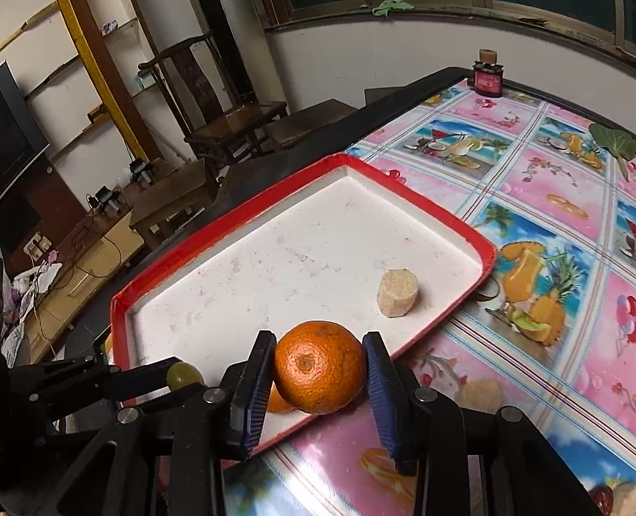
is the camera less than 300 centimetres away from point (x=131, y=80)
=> yes
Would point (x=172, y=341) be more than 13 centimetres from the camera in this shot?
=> yes
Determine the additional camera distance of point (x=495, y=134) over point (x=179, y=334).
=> ~9.8 centimetres
